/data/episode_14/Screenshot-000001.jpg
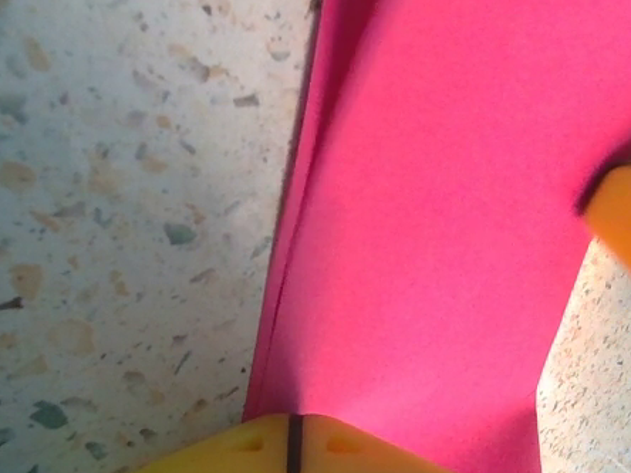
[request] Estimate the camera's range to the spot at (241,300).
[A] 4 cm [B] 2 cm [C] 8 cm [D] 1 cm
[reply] [C]
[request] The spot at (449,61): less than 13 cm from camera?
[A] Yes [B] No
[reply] [A]
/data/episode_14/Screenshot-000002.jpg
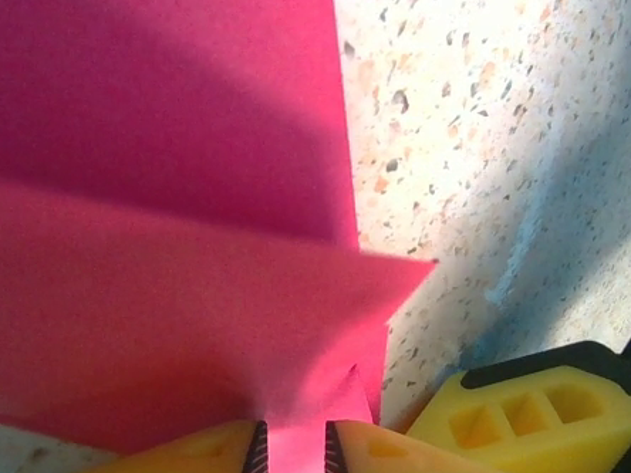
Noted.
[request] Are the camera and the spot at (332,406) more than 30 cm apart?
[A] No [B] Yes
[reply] [A]
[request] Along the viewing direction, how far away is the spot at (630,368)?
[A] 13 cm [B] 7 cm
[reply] [A]
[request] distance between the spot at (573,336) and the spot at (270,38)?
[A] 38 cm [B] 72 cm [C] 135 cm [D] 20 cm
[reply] [D]
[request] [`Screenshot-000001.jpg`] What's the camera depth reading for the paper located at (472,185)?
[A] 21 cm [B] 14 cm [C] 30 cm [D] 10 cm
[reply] [D]
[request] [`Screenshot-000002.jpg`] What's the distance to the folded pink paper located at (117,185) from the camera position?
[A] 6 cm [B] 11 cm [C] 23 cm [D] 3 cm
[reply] [A]
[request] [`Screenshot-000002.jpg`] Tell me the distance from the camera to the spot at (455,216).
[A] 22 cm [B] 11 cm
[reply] [B]
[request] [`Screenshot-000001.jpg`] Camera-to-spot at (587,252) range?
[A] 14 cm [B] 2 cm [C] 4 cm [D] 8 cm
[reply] [A]
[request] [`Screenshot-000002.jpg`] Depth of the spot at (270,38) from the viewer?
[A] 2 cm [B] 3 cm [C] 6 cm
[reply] [C]
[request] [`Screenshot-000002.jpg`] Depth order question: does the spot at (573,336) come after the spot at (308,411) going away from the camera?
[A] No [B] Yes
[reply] [B]
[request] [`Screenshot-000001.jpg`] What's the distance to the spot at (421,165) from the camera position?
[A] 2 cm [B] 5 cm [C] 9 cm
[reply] [C]
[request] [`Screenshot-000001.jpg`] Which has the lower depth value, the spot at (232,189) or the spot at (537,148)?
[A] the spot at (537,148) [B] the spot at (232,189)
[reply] [B]
